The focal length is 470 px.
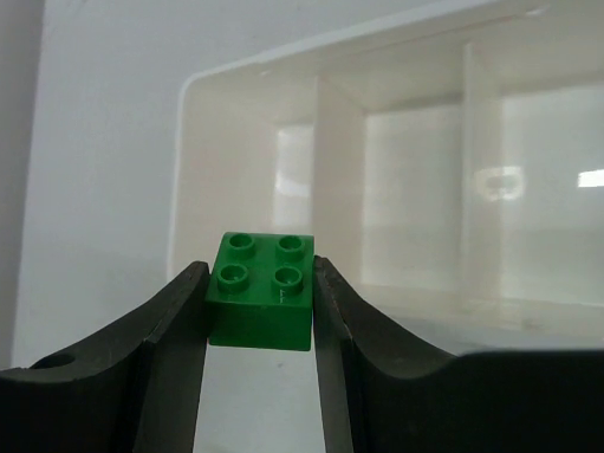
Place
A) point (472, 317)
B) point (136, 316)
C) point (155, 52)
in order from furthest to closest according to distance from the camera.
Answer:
point (155, 52)
point (472, 317)
point (136, 316)

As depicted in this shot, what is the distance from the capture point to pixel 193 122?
0.305 meters

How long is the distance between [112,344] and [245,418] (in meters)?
0.316

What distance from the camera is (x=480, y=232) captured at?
8.97 inches

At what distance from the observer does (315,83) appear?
0.886ft

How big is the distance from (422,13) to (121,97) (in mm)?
397

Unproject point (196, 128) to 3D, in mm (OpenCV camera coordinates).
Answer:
(-70, -66, 307)

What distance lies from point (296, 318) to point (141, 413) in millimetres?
64

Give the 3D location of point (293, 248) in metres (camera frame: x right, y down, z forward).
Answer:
(-0.003, 0.007, 0.154)

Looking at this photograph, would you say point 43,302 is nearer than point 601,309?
No

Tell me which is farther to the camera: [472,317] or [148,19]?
[148,19]

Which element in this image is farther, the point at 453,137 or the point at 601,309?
the point at 453,137

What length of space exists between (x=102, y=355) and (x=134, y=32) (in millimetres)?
511

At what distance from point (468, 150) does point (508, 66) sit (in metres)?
0.064

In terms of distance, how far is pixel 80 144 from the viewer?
549mm

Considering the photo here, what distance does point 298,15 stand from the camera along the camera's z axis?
0.365 m

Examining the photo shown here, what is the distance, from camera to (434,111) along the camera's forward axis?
29.2 centimetres

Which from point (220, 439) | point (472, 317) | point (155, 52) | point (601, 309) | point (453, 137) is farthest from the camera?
point (155, 52)

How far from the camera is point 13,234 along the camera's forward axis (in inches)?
27.03

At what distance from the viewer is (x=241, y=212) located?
33.8cm

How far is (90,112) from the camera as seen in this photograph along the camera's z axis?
1.776 ft

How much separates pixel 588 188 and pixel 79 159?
518mm

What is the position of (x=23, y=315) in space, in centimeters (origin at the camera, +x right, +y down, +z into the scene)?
(-37.3, 11.9, 60.5)
